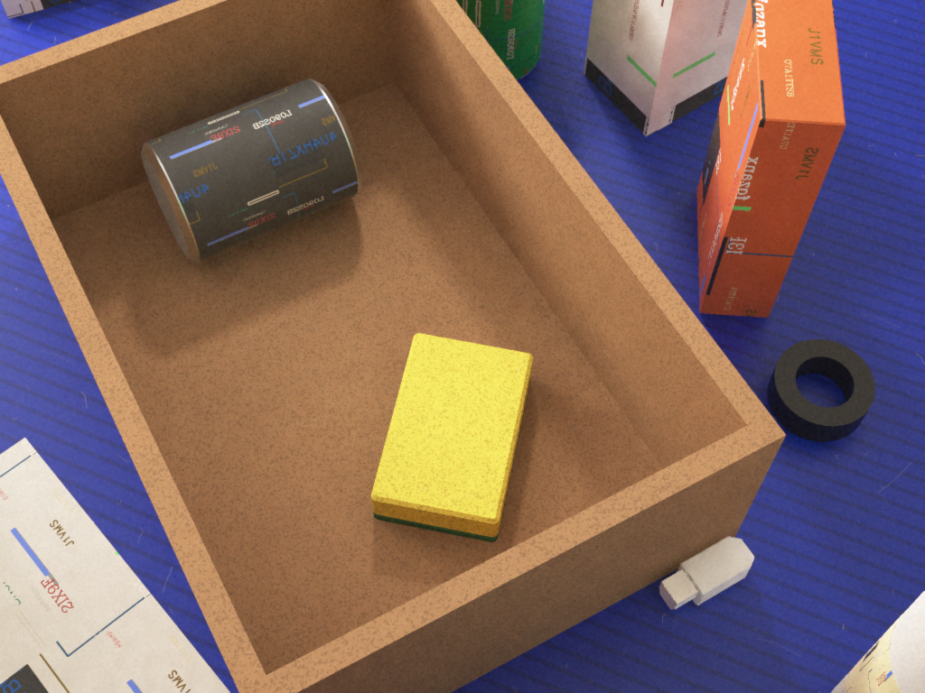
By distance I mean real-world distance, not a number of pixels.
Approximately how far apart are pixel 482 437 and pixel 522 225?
13.3 centimetres

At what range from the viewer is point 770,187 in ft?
2.08

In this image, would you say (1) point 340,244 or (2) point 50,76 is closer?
(2) point 50,76

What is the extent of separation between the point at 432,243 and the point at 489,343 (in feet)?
0.26

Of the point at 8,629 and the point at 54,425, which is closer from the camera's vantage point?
the point at 8,629

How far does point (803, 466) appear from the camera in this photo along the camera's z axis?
68.8cm

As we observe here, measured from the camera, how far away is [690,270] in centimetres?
75.5

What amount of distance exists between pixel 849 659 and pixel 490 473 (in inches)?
7.98

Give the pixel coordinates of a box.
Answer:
(768, 152)

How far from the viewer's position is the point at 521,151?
2.209 feet

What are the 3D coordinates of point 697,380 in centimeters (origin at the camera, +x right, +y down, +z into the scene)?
(11.1, 1.6, 59.4)

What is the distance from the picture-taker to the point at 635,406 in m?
0.68

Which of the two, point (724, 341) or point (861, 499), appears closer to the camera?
point (861, 499)

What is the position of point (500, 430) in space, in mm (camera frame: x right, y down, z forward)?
(20, 44, 664)

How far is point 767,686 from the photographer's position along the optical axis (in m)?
0.63

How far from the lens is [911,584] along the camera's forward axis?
2.147 feet

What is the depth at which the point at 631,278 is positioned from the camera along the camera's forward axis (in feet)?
2.01

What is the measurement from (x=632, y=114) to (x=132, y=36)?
0.31 meters
